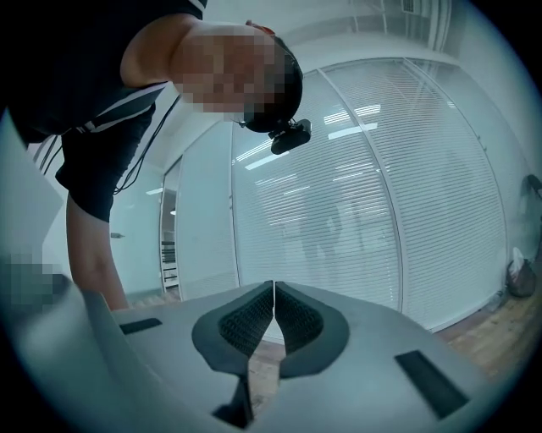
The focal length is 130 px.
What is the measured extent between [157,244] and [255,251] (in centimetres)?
196.8

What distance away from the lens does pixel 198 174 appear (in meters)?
1.27

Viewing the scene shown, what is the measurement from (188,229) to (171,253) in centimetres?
128.7

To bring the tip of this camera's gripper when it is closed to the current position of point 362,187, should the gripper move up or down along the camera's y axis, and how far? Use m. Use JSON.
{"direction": "up", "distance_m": 0.212}

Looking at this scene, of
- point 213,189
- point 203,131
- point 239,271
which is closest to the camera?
point 239,271

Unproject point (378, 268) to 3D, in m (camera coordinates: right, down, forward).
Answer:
(0.541, 0.261, 0.509)

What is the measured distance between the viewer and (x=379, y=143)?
55.6 centimetres

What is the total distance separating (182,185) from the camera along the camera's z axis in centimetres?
142.5

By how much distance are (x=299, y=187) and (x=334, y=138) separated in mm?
399

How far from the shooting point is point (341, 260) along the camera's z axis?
0.60 meters

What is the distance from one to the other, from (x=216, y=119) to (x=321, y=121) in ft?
4.43

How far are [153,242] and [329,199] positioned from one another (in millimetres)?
2466

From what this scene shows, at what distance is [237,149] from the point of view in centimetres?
104.4

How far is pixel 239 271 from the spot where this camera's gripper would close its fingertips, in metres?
0.85

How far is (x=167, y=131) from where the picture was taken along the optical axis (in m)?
1.97

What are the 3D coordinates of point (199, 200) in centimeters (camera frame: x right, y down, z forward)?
(-72.3, -17.0, 118.0)

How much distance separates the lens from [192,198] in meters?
1.25

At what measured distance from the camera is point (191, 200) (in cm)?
125.1

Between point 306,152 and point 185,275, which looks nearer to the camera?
point 306,152

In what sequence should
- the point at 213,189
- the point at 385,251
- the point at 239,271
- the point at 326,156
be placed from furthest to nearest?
the point at 213,189
the point at 239,271
the point at 326,156
the point at 385,251

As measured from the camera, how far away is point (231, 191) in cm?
98.3

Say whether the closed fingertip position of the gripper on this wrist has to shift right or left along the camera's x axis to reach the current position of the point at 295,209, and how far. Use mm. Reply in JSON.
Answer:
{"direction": "right", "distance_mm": 145}

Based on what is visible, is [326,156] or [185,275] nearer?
[326,156]

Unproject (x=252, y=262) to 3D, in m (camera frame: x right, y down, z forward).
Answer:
(-0.125, 0.304, 0.820)

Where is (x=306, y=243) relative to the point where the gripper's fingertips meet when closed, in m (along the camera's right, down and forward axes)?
(0.204, 0.093, 0.585)

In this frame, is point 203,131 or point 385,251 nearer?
point 385,251

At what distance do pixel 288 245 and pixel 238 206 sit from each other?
0.47m
